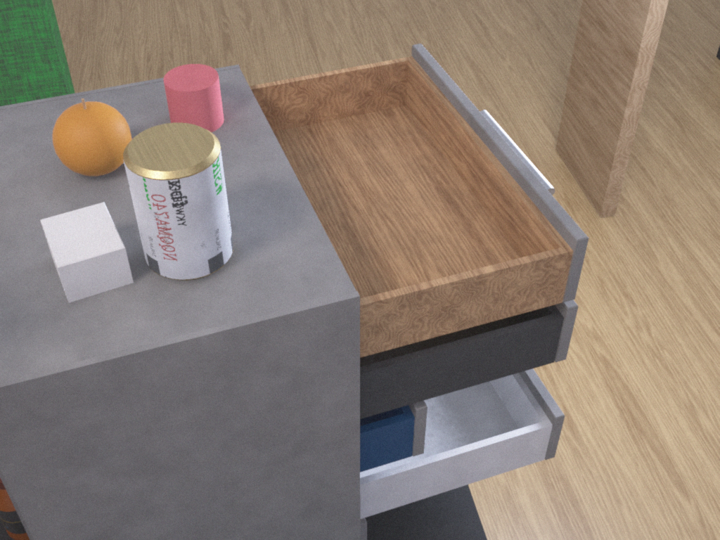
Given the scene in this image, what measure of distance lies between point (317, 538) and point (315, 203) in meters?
0.35

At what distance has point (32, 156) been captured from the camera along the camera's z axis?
2.801 ft

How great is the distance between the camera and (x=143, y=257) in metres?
0.74

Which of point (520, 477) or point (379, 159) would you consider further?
point (520, 477)

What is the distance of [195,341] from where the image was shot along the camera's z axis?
0.68 metres

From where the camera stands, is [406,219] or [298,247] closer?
[298,247]

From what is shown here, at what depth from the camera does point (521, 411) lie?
1.02m

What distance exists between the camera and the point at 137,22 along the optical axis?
344.3cm

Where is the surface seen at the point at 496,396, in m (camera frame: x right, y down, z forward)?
(0.167, 0.154, 1.073)

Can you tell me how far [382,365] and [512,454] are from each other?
25.9 cm

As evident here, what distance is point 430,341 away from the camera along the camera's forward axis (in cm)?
90.4

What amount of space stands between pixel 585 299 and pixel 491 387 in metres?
1.28

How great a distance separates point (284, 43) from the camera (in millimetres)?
3319

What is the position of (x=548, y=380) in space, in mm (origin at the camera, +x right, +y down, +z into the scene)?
(448, 262, 2088)

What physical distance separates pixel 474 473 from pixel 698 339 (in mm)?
1408

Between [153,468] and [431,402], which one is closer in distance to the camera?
[153,468]

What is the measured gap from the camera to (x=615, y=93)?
233.4 cm
